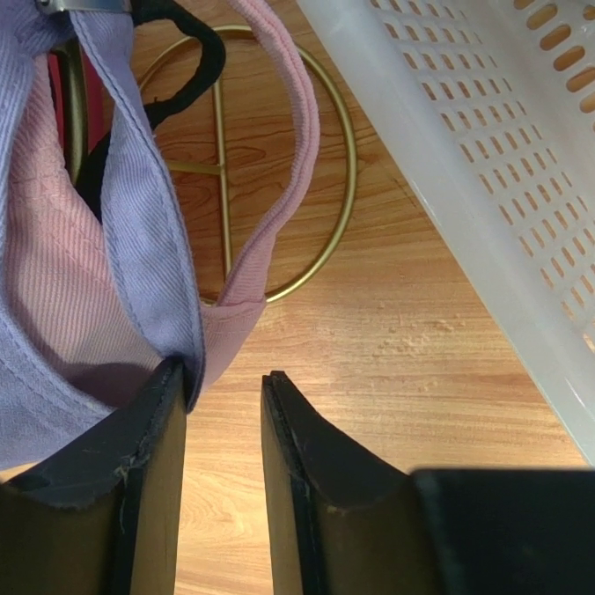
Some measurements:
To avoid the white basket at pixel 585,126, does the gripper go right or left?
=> left
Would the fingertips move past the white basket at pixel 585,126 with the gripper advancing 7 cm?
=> no
